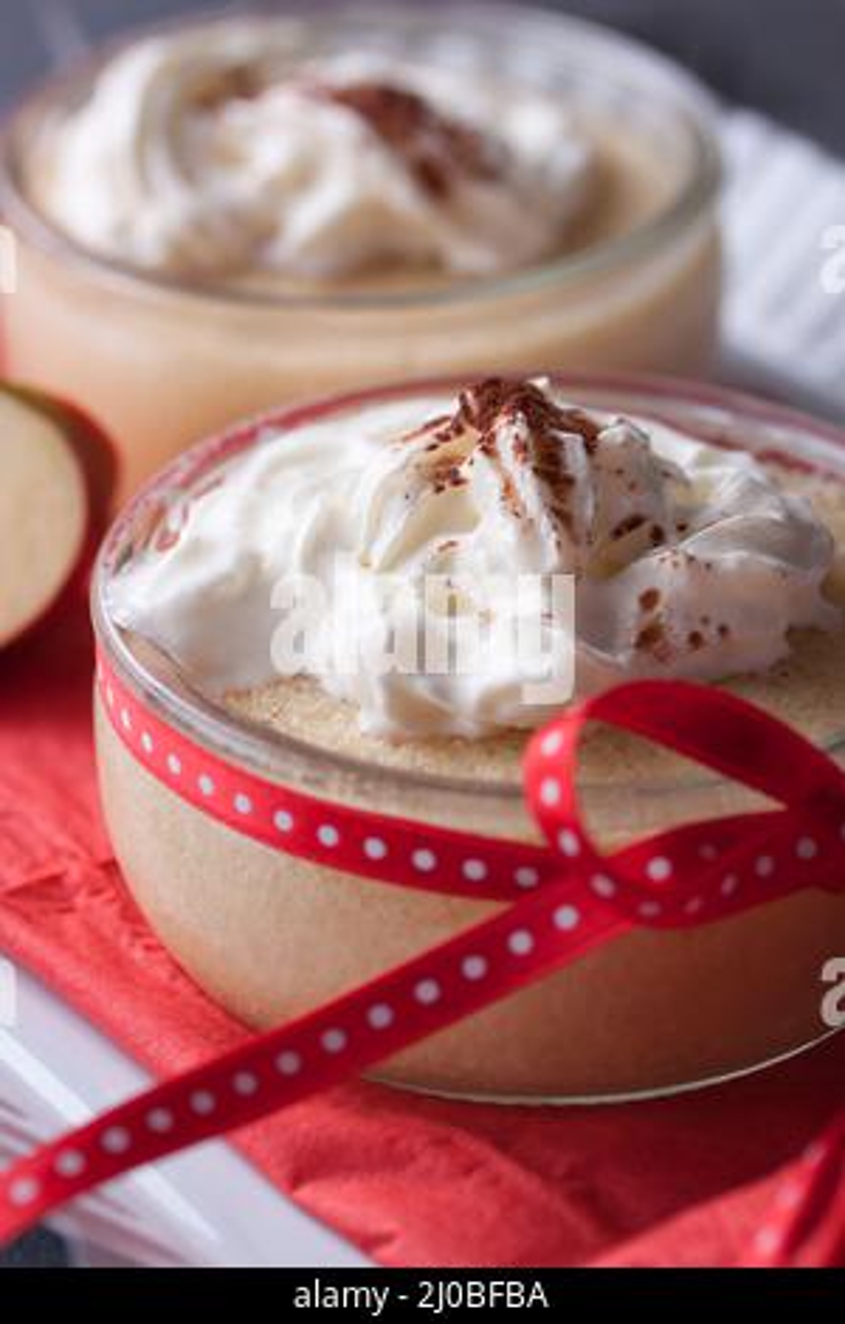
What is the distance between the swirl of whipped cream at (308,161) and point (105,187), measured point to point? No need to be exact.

roughly 2 cm

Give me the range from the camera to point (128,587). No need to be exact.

Looks like 32 cm.

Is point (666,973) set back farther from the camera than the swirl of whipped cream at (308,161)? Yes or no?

No.

